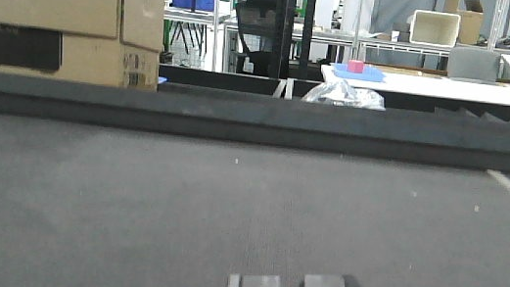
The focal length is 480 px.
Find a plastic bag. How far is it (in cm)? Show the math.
Position in the image: (338, 92)
Edge pixels: (312, 89), (380, 96)
Size in pixels = √((380 - 312)² + (96 - 89)²) = 68 px
True size ≈ 22.7 cm
Distance = focal length × true size / size in pixels = 480 × 22.7 / 68 = 160.2 cm
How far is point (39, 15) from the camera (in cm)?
87.3
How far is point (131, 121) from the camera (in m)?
0.916
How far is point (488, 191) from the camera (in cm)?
82.7
